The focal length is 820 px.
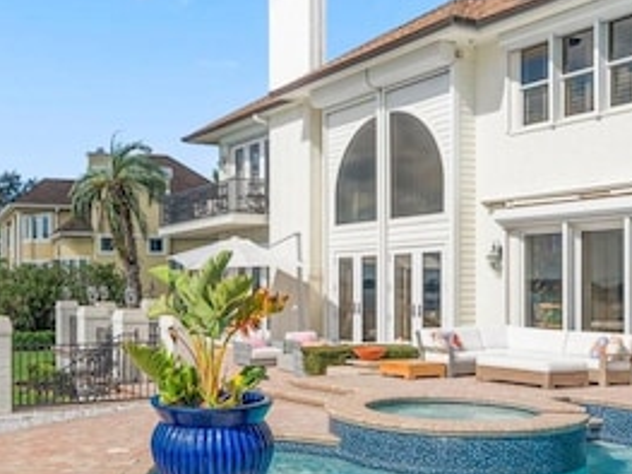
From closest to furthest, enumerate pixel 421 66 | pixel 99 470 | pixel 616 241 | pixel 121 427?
pixel 99 470, pixel 121 427, pixel 616 241, pixel 421 66

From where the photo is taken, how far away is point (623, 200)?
15200mm

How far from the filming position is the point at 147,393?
16392 millimetres

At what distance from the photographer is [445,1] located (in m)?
22.5

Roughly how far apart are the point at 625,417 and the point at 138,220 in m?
25.9

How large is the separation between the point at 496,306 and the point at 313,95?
8094mm

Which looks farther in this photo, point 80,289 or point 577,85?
point 80,289

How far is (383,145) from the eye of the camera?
2023 centimetres

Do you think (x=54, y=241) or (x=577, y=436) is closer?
(x=577, y=436)

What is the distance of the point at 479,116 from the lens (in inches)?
731

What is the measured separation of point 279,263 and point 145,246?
21.3 metres

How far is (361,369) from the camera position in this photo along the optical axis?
1689cm

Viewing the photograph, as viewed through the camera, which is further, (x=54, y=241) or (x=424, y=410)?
(x=54, y=241)

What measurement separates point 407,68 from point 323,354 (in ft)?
23.0

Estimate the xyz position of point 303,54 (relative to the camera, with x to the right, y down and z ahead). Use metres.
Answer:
(-0.42, -5.29, 24.07)

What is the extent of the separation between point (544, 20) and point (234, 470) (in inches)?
532

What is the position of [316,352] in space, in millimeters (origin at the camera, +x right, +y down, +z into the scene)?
(-46, 2424, 17349)

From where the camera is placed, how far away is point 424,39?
1834cm

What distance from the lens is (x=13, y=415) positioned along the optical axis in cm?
1357

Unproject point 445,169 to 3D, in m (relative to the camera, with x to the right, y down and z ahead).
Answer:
(2.77, -1.47, 18.59)

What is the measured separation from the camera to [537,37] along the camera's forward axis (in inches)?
673

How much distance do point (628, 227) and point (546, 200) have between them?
5.42 feet

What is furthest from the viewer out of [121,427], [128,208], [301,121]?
[128,208]
